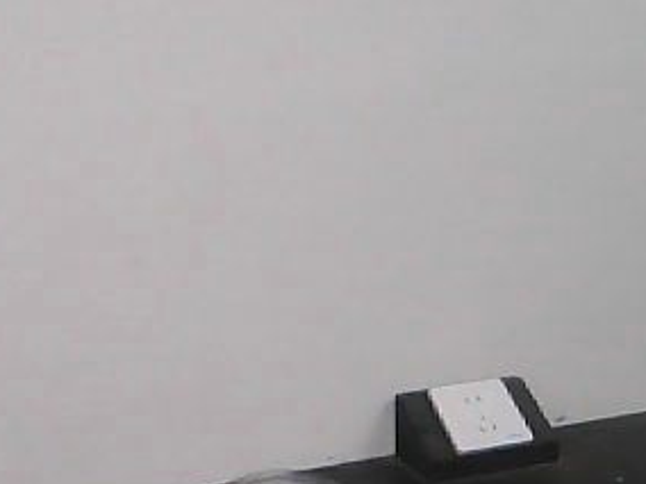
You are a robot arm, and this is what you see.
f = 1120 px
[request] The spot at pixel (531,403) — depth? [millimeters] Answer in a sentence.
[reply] The spot at pixel (531,403) sits 1176mm from the camera.
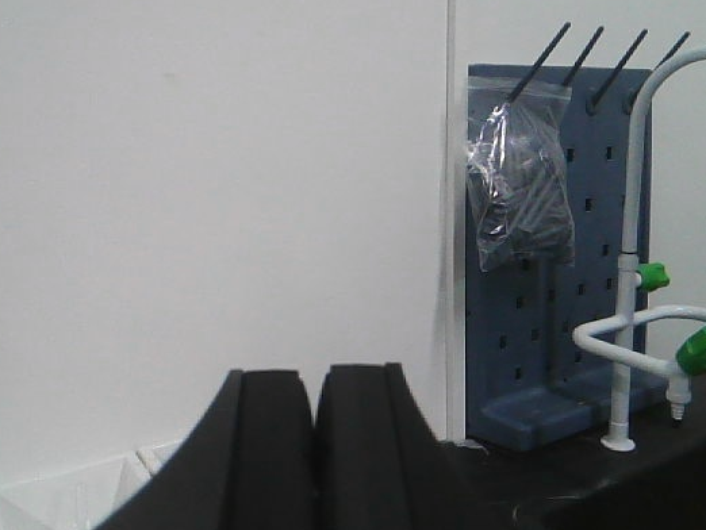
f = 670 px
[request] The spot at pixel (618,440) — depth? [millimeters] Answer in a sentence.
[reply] The spot at pixel (618,440) sits 999mm from the camera.
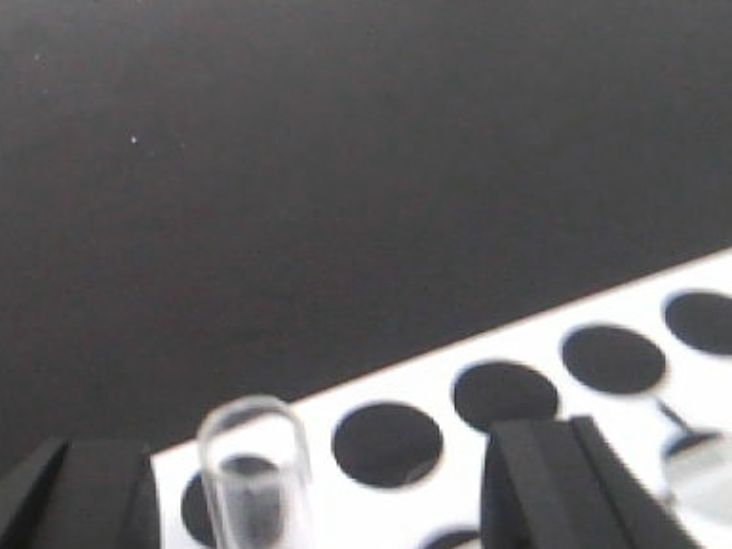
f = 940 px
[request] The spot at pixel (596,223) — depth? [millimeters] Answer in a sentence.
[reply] The spot at pixel (596,223) sits 402mm from the camera.
